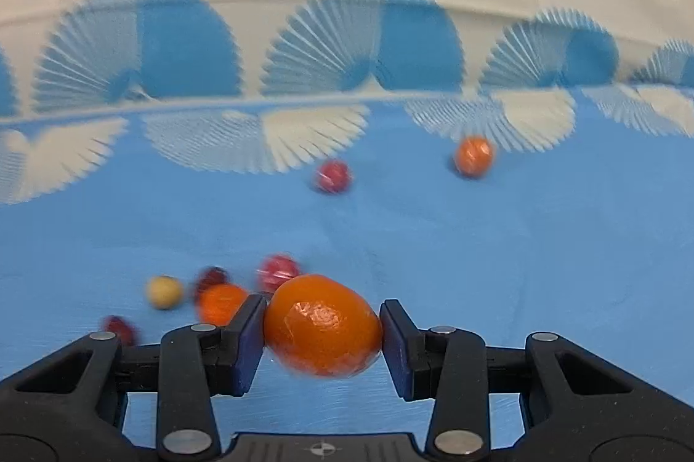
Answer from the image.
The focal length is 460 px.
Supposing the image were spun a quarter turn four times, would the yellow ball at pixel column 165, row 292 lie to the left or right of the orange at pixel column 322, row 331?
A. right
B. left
B. left
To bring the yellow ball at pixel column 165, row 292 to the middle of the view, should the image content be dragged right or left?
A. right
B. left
A. right
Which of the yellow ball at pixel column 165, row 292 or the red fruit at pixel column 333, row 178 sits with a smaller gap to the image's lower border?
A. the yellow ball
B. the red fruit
A. the yellow ball
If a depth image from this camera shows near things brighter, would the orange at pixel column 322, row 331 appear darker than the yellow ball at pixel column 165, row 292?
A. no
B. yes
A. no
